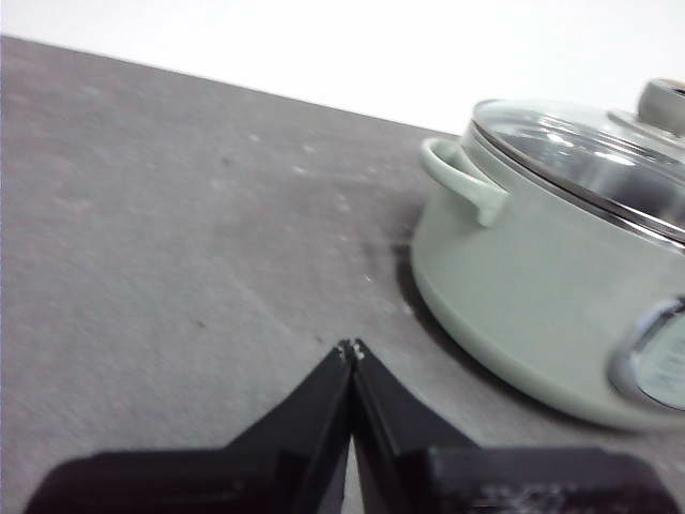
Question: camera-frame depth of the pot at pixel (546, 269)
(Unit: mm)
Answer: 270 millimeters

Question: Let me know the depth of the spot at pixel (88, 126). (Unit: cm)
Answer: 47.4 centimeters

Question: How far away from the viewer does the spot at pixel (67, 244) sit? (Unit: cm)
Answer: 32.7 centimeters

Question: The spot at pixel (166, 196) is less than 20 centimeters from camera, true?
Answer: No

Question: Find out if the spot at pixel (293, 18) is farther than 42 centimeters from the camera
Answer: Yes

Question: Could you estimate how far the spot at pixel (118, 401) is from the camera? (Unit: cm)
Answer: 24.5 centimeters

